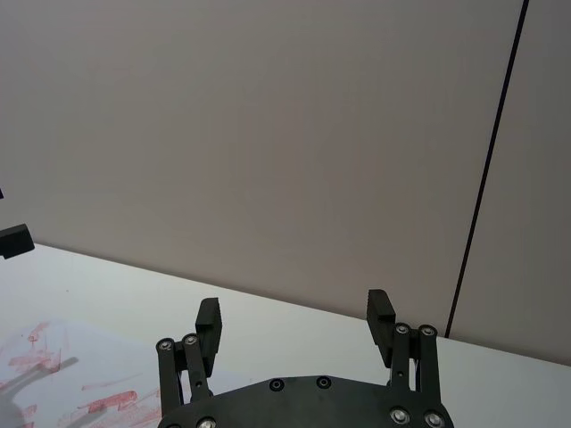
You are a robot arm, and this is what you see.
**Which has more distance from the camera: point x=88, y=208 or point x=224, y=195?**
point x=88, y=208

**Point x=224, y=195 to point x=88, y=208, how far in inches? Leave out the unit.**
9.8

**How far do you reckon point x=444, y=206 is from point x=306, y=241 in inches? Leave out the unit.**
7.0

